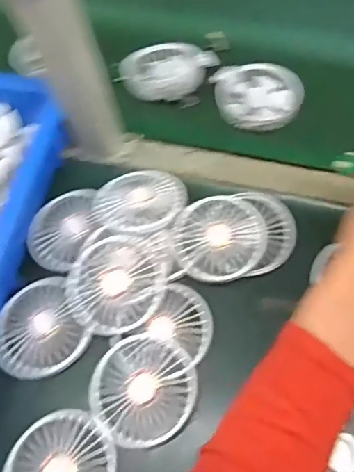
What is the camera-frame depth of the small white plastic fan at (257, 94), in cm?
61.2
